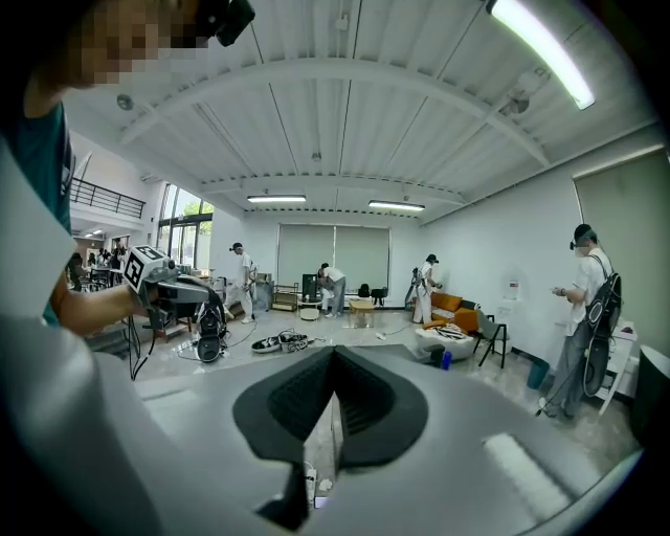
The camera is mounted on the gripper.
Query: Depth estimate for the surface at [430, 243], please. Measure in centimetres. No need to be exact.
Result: The distance between the lens and the surface at [430, 243] is 452 centimetres.
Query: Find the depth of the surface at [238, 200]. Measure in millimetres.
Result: The surface at [238, 200] has a depth from the camera of 3847 millimetres.
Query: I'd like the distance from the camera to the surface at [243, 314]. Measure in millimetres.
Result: The camera sees the surface at [243, 314] at a depth of 3739 millimetres.
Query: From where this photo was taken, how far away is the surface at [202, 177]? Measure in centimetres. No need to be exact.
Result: The distance between the lens and the surface at [202, 177] is 241 centimetres.
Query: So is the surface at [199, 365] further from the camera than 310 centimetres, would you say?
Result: no
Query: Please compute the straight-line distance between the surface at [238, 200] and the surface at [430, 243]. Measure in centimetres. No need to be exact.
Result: The Euclidean distance from the surface at [238, 200] to the surface at [430, 243] measures 588 centimetres.
